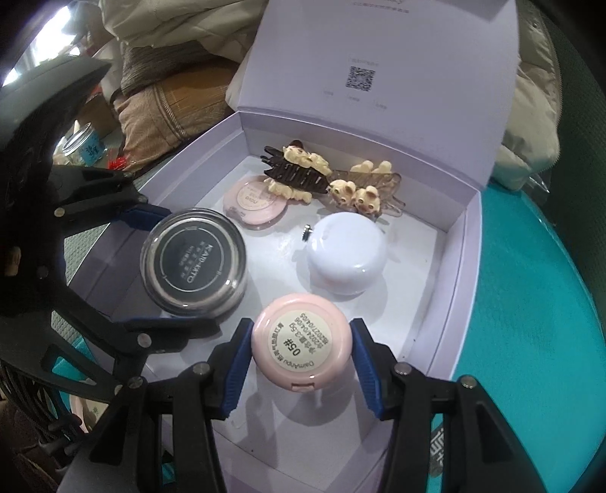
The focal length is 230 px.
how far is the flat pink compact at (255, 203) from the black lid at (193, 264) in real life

3.0 inches

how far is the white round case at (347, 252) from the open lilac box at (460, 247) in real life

3.1 inches

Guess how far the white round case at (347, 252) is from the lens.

4.9 inches

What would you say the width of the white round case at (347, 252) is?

1.8 inches

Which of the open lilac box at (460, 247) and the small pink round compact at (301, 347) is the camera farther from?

the open lilac box

